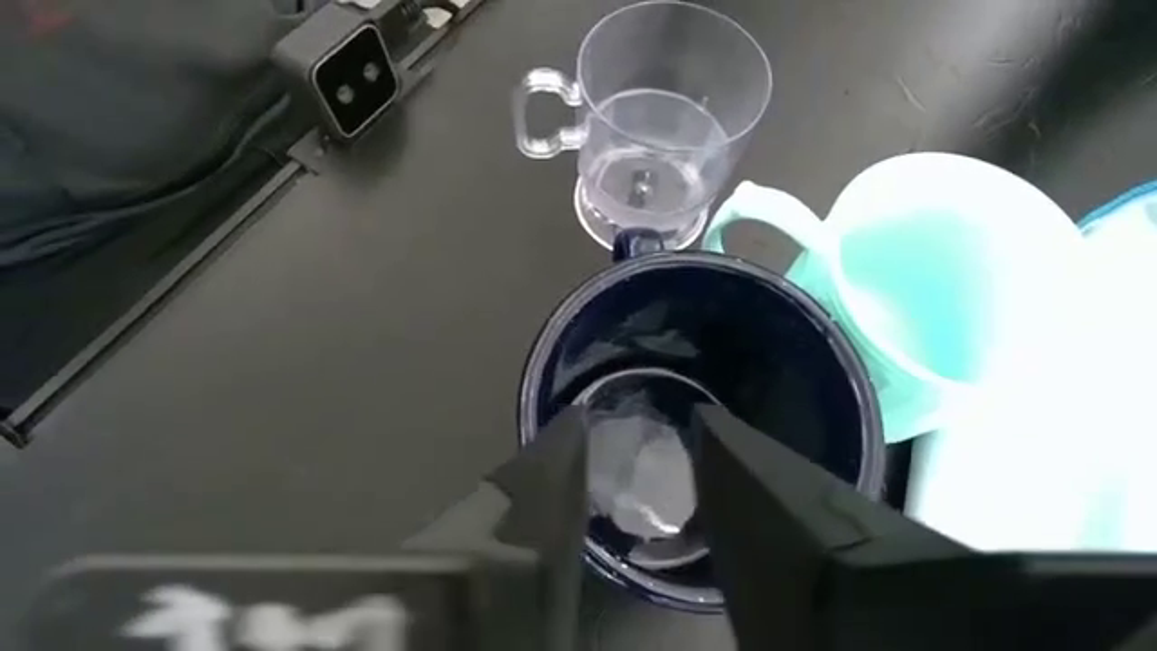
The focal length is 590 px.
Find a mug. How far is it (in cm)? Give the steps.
Pixel: (669, 89)
Edge pixels: (587, 34), (716, 192)
Span in pixels = √((716 - 587)² + (192 - 34)²) = 204 px
True span ≈ 8.1 cm
Depth = focal length × true span / span in pixels = 590 × 8.1 / 204 = 23.4 cm
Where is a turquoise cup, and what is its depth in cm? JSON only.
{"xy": [933, 264], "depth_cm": 21.3}
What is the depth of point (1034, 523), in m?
0.21
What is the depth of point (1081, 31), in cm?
36.0
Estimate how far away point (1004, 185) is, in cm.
19.4
